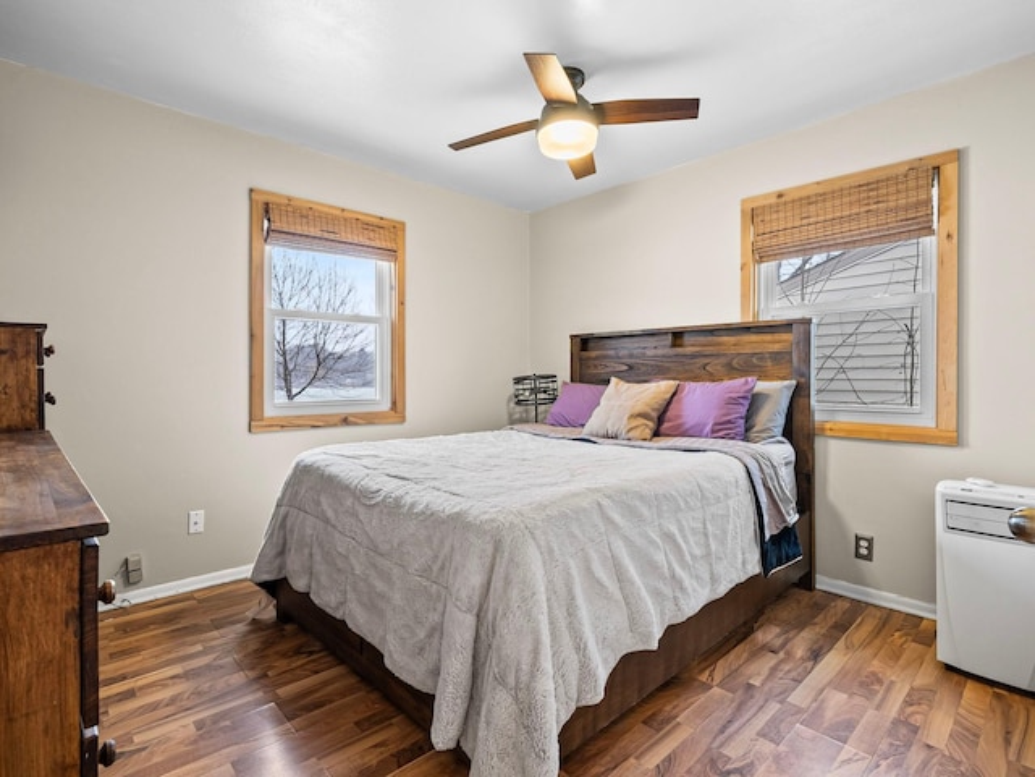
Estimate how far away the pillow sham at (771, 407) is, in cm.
284.8
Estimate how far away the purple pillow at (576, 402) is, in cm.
359.6
